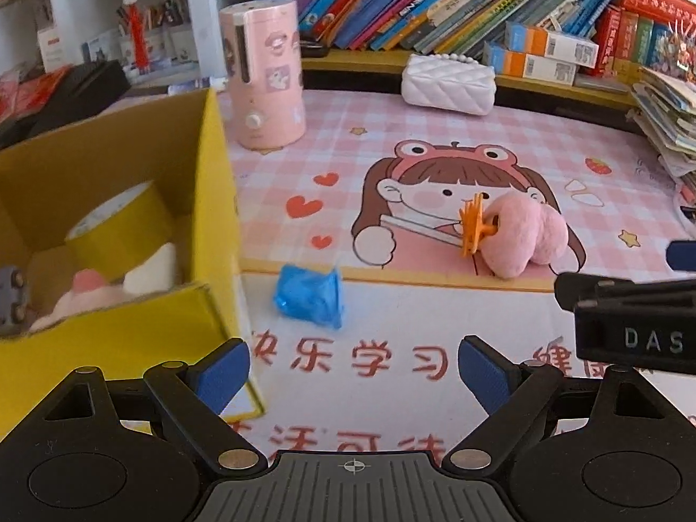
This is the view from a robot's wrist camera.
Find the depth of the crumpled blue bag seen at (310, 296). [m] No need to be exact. 0.25 meters
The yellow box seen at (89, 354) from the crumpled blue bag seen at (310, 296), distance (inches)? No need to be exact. 6 inches
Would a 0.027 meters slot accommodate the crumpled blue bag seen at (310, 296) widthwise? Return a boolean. False
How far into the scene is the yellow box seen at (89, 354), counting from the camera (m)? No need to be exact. 0.13 meters
